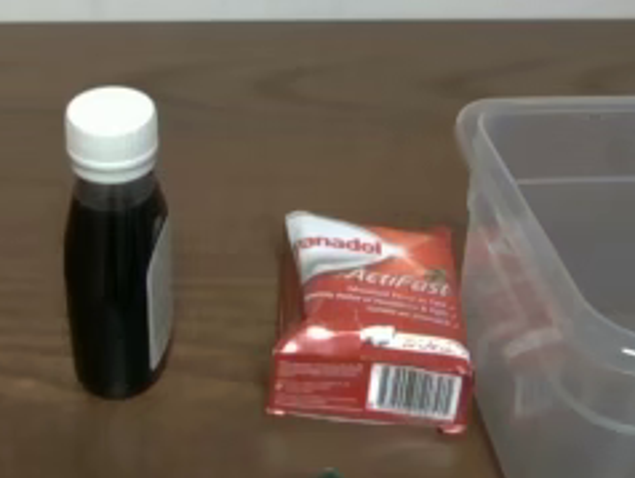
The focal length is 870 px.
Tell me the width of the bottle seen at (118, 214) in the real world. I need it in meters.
0.035
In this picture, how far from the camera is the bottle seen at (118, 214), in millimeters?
283
